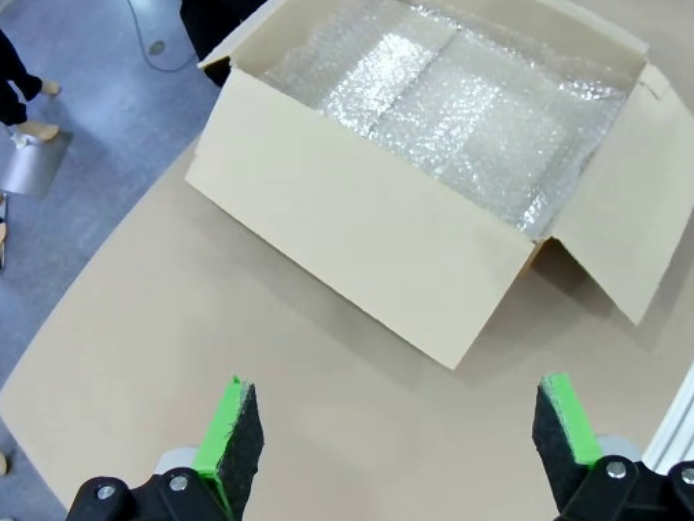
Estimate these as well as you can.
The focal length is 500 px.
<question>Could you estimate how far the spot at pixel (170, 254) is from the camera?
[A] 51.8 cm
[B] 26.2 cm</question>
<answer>A</answer>
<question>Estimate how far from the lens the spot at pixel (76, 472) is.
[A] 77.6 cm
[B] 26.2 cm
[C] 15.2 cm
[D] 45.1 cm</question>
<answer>D</answer>
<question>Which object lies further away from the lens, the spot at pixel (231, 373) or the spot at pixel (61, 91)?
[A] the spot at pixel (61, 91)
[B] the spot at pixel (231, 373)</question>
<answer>A</answer>
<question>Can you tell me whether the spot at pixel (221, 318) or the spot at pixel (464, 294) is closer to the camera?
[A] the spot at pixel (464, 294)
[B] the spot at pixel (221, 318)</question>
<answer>A</answer>
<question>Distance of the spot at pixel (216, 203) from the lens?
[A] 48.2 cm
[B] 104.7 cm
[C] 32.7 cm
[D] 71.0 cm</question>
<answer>A</answer>
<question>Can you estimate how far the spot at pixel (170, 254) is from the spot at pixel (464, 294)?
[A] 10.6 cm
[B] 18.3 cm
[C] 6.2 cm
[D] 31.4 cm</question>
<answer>D</answer>
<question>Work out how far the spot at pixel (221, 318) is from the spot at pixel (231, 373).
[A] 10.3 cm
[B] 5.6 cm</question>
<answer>B</answer>
